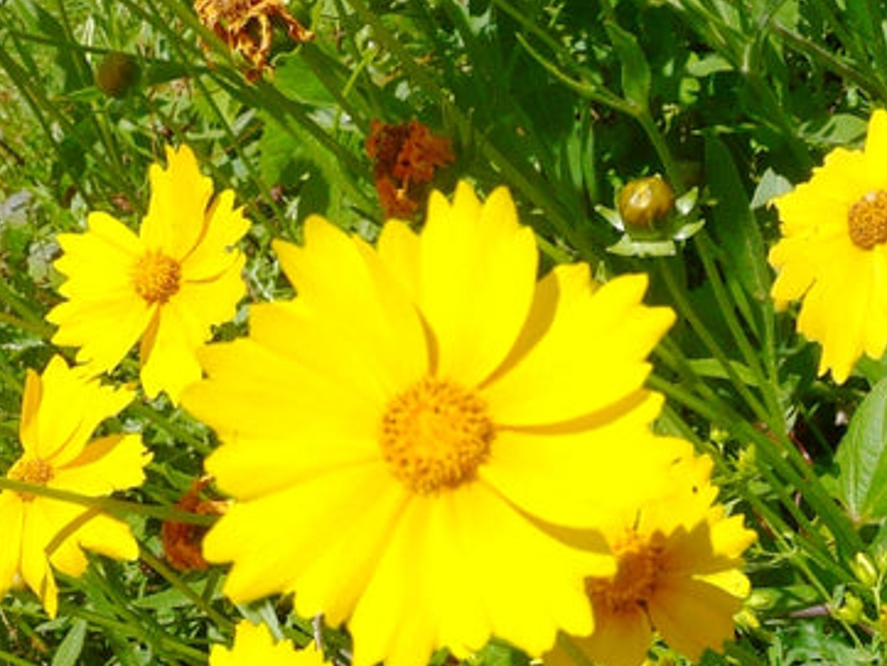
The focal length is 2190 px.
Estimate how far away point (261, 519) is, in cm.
25.8
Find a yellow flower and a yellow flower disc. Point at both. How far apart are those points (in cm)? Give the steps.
Yellow flower: pixel (431, 436), depth ~ 25.9 cm
Yellow flower disc: pixel (436, 436), depth ~ 26.0 cm
Offset in the image plane ~ 0.1 cm
Depth offset = 26.0 - 25.9 = 0.1 cm
Straight-line distance = sqrt(offset in the image plane**2 + depth offset**2) = sqrt(0.1**2 + 0.1**2) = 0.1 cm
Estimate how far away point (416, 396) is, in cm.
26.1
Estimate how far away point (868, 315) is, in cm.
35.0
